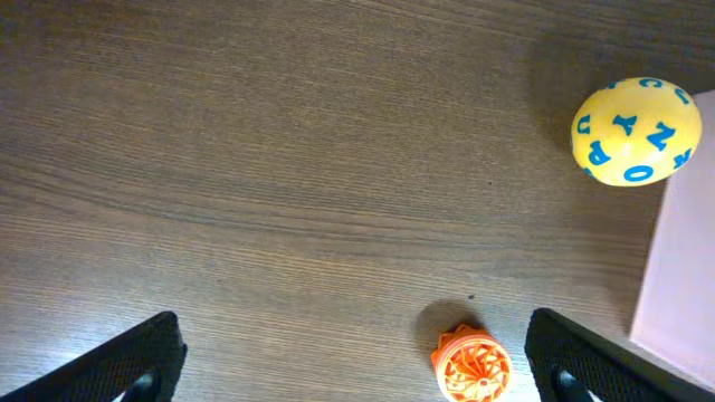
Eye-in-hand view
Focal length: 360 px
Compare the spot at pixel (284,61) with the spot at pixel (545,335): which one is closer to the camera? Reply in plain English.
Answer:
Of the two, the spot at pixel (284,61) and the spot at pixel (545,335), the one nearest the camera is the spot at pixel (545,335).
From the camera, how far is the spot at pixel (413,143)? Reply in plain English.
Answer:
The spot at pixel (413,143) sits 10.1 inches from the camera.
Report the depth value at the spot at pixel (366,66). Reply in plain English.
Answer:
Measured from the camera, the spot at pixel (366,66) is 9.9 inches away.
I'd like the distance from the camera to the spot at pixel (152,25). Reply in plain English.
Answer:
The distance from the camera to the spot at pixel (152,25) is 9.7 inches.
